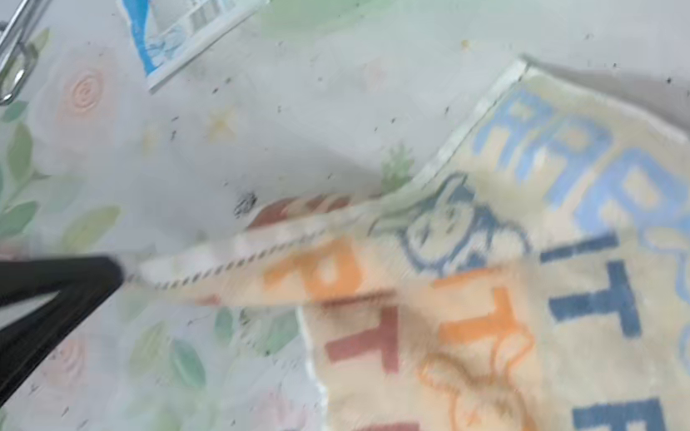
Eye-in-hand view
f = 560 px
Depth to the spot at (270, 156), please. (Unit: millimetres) 381 millimetres
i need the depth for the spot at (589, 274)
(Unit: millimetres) 262 millimetres
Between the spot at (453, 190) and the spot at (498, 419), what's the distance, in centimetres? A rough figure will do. 11 centimetres
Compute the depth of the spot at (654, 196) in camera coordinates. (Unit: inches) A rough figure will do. 10 inches
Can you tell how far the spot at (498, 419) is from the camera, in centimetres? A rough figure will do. 28 centimetres
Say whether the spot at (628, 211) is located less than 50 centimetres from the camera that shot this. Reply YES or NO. YES
